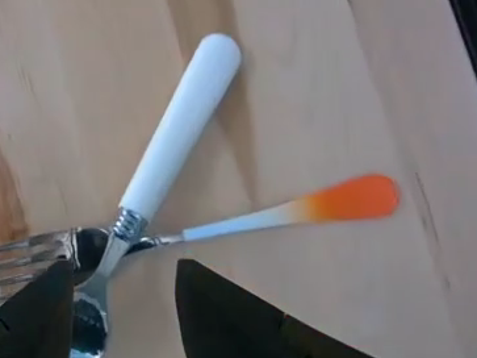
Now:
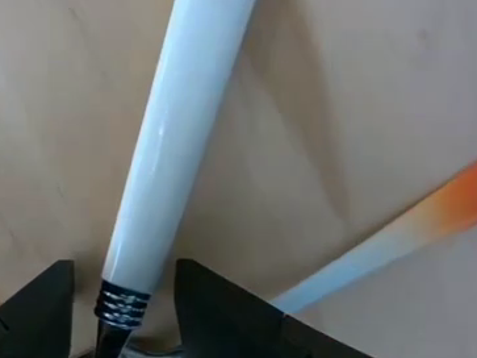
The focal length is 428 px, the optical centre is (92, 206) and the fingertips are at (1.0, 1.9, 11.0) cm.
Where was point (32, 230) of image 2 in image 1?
[57, 168]
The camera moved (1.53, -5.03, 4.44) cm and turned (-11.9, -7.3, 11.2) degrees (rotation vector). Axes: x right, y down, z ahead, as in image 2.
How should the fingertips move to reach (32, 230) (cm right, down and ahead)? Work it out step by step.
In image 1: (57, 168)
Lens distortion: small
Without the rotation = (57, 168) rotated by (11.9, 7.3, -11.2) degrees = (95, 79)
Shift in y = 79 − 230 = -151 px
Pixels from centre = 79 − 206 = -127 px
Depth = (focal length × move down − pixels from centre × move ahead) / shift = (428 × (-5.03) − (-127) × 4.44) / (-151) = (-2152.84 − (-563.88)) / (-151) = -1588.96 / (-151) = 10.5 cm
Right of the camera = (x − centre x) × depth / focal length = (32 − 92) × 10.5 / 428 = -1.5 cm
Down from the camera = (y − centre y) × depth / focal length = (230 − 206) × 10.5 / 428 = 0.6 cm
Offset = (right, down, depth) − fingertips = (-1.5, 0.6, 10.5) − (1.0, 1.9, 11.0) = (-2.5, -1.3, -0.5) cm
Would the fingertips close on that exact spot? maybe
